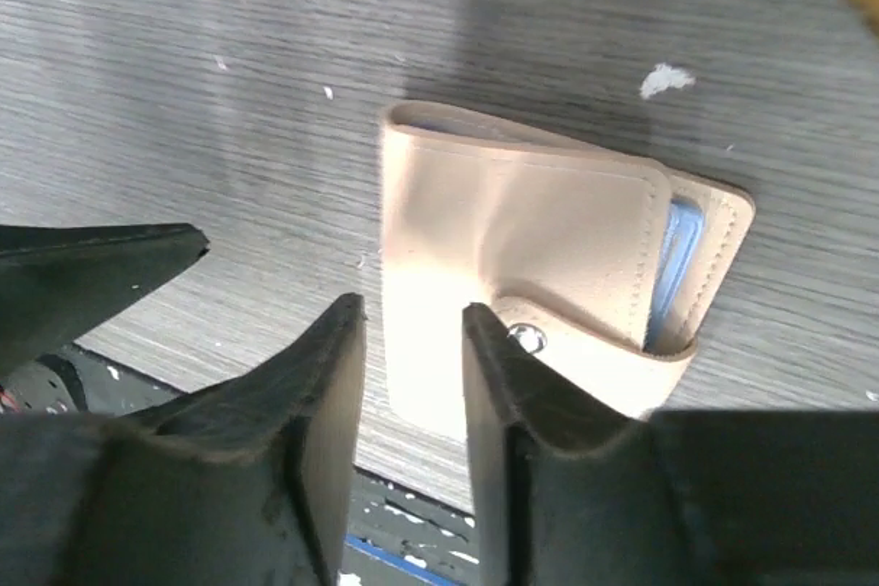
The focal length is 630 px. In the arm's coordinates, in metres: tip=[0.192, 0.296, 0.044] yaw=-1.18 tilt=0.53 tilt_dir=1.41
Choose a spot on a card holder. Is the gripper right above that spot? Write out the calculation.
Card holder: pixel (524, 213)
Going straight down, the gripper lands at: (432, 284)
Offset right in the picture ≈ 0.022 m
Offset up in the picture ≈ 0.027 m
Picture right, in the arm's axes = (cos(yaw), sin(yaw)) = (cos(-1.18), sin(-1.18)) = (0.381, -0.925)
Picture up, in the arm's axes = (-sin(yaw), cos(yaw)) = (0.925, 0.381)
Move = offset right × picture right + offset up × picture up = 0.022 × (0.381, -0.925) + 0.027 × (0.925, 0.381) = (0.033, -0.010) m
New position = tip + move = (0.192, 0.296) + (0.033, -0.010) = (0.225, 0.286) m
Distance to move = √(0.033² + (-0.010)²) = 0.034 m
Lined up (within 0.02 m)? 0.034 ≥ 0.02, so no
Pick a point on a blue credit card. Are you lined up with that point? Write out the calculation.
Blue credit card: pixel (687, 220)
Going straight down, the gripper lands at: (432, 284)
Offset right in the picture ≈ 0.053 m
Offset up in the picture ≈ 0.026 m
Picture right, in the arm's axes = (cos(yaw), sin(yaw)) = (cos(-1.18), sin(-1.18)) = (0.381, -0.925)
Picture up, in the arm's axes = (-sin(yaw), cos(yaw)) = (0.925, 0.381)
Move = offset right × picture right + offset up × picture up = 0.053 × (0.381, -0.925) + 0.026 × (0.925, 0.381) = (0.044, -0.039) m
New position = tip + move = (0.192, 0.296) + (0.044, -0.039) = (0.236, 0.257) m
Distance to move = √(0.044² + (-0.039)²) = 0.059 m
Lined up (within 0.02 m)? 0.059 ≥ 0.02, so no
